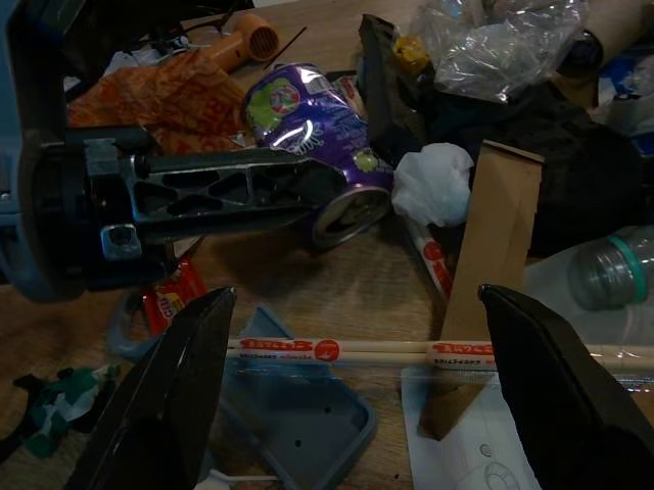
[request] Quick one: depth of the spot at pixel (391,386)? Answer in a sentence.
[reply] The distance between the lens and the spot at pixel (391,386) is 17.3 centimeters.
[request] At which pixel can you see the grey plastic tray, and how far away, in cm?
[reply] (297,413), 17.3 centimeters
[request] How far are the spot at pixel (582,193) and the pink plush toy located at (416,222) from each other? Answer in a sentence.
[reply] I can't see the pink plush toy here.
